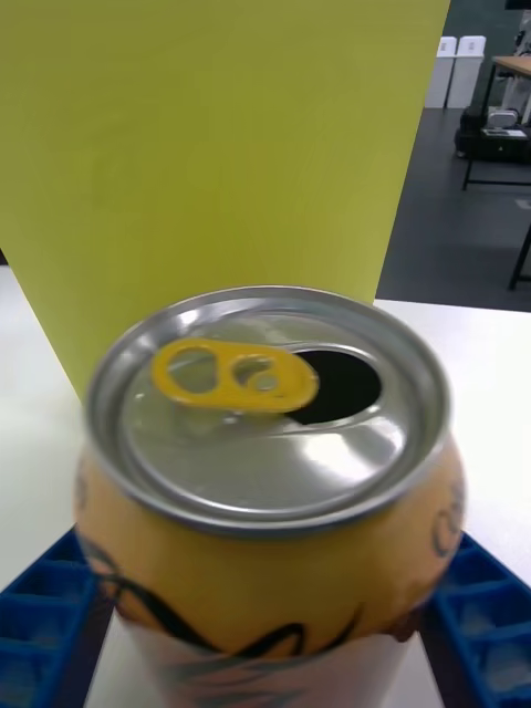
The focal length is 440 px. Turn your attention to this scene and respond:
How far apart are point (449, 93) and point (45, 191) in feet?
13.942

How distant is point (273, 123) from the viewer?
11.3 cm

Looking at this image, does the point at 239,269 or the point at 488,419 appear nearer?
the point at 239,269

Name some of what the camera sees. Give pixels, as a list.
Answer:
- can (267, 487)

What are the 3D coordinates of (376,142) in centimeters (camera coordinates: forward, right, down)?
(13.7, 3.7, -6.8)

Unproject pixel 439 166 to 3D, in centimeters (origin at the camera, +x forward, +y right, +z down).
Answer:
(294.9, 122.3, -130.8)

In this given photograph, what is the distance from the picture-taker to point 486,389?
239mm

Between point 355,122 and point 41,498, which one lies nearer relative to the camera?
point 355,122

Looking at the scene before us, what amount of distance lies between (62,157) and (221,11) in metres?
0.054

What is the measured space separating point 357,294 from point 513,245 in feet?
6.988

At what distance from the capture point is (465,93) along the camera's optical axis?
3.444m

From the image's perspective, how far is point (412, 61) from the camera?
0.425 ft

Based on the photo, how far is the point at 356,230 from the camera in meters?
0.155

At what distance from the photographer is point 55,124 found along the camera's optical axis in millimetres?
110

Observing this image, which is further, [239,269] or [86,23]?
[239,269]

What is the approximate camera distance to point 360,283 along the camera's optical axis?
0.181 meters

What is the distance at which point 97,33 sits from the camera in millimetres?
95

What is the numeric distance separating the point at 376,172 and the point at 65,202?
0.326 feet
